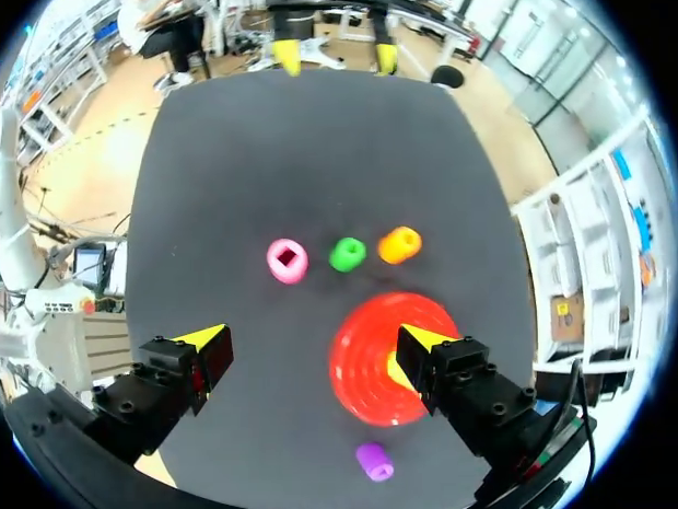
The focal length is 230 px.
| viewer distance to pixel (x=440, y=404) | 2.4 inches |
| depth of pixel (x=261, y=90) | 13.1 inches |
| pixel (x=292, y=431) z-depth | 8.4 inches |
| viewer distance to pixel (x=316, y=265) | 10.7 inches |
| camera proximity pixel (x=285, y=331) vs pixel (x=244, y=145) | pixel (x=285, y=331) |
| depth to pixel (x=327, y=426) | 8.8 inches |
